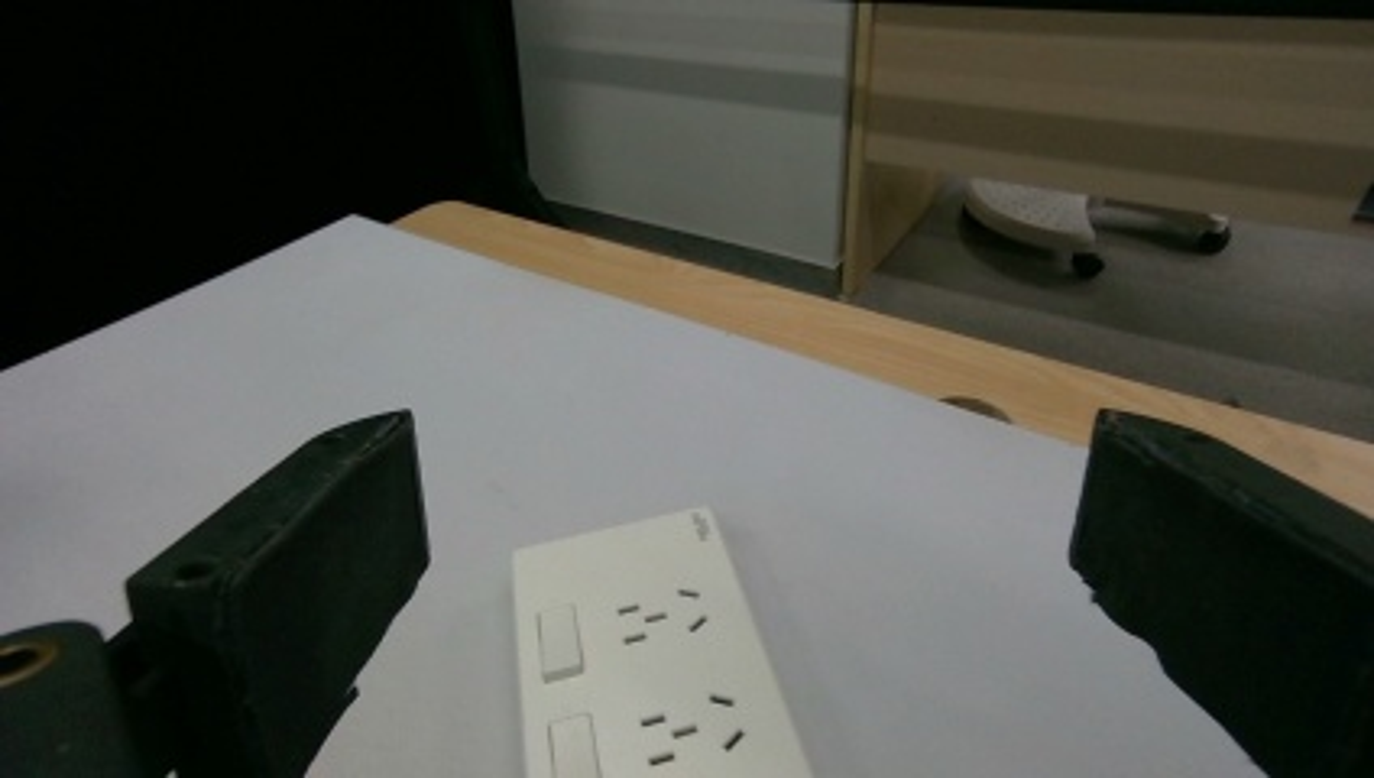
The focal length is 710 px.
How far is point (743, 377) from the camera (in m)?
0.410
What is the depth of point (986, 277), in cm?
169.2
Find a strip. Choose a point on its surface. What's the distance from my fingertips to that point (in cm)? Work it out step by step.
Where the fingertips would meet: pixel (741, 429), depth ≈ 11.2 cm
Strip: pixel (656, 666), depth ≈ 24.2 cm
Forward = object depth - fingertip depth = 24.2 - 11.2 = 13.0 cm
Right of the fingertips ≈ -1.9 cm
Down from the fingertips ≈ 8.9 cm
Straight-line distance = √(forward² + right² + down²) = √(13.0² + (-1.9)² + 8.9²) = 15.9 cm
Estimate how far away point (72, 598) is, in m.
0.313
